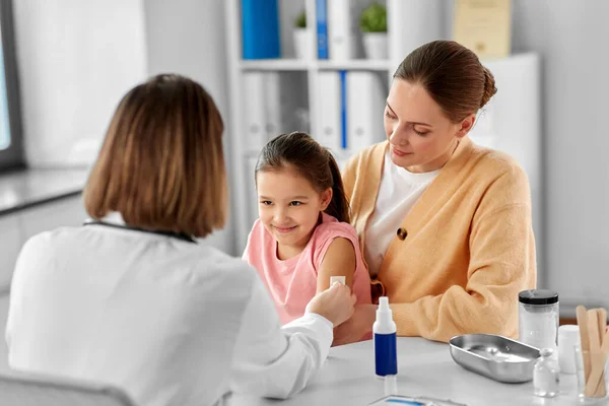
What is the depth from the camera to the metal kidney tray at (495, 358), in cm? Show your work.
Opposite edges: (449, 343), (533, 369)
Actual span across the line of sight ≈ 17.1 cm
Span in pixels = √((533 - 449)² + (369 - 343)²) = 88 px
Focal length ≈ 910 px
Distance = focal length · actual span / span in pixels = 910 · 17.1 / 88 = 176.8 cm
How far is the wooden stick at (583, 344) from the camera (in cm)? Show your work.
Opposite edges: (581, 305), (586, 382)
Actual span across the line of sight ≈ 13.7 cm
Span in pixels = √((586 - 581)² + (382 - 305)²) = 77 px
Distance = focal length · actual span / span in pixels = 910 · 13.7 / 77 = 161.9 cm
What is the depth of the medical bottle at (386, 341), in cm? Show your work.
Opposite edges: (383, 296), (385, 376)
Actual span across the line of sight ≈ 15.0 cm
Span in pixels = √((385 - 383)² + (376 - 296)²) = 80 px
Distance = focal length · actual span / span in pixels = 910 · 15.0 / 80 = 170.6 cm
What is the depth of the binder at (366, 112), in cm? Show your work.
Opposite edges: (363, 71), (363, 149)
Actual span across the line of sight ≈ 34.3 cm
Span in pixels = 149 - 71 = 78 px
Distance = focal length · actual span / span in pixels = 910 · 34.3 / 78 = 400.2 cm
